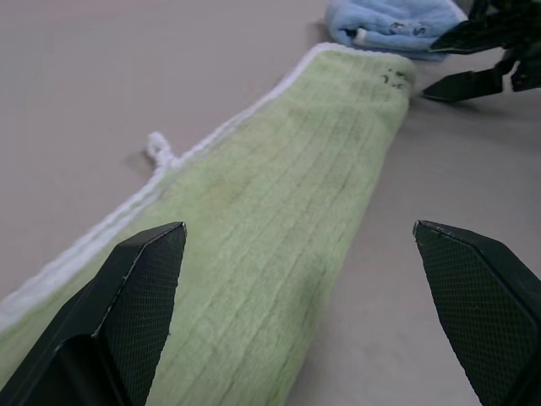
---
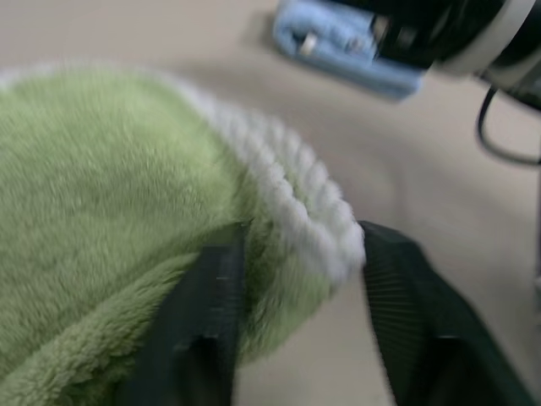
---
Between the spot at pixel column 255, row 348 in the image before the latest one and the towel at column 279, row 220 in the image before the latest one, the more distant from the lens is the towel at column 279, row 220 in the image before the latest one.
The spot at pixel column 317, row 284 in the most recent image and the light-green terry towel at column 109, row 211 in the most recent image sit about 2.4 inches from each other.
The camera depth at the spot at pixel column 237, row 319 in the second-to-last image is 5.3 inches.
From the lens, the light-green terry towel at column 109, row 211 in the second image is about 3.7 inches away.
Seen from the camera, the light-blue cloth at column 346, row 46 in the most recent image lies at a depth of 13.5 inches.
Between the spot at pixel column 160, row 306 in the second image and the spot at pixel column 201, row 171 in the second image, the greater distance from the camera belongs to the spot at pixel column 201, row 171 in the second image.
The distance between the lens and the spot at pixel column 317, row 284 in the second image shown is 3.2 inches.
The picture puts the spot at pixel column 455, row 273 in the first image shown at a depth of 3.2 inches.
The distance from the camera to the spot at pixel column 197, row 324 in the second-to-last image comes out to 5.2 inches.
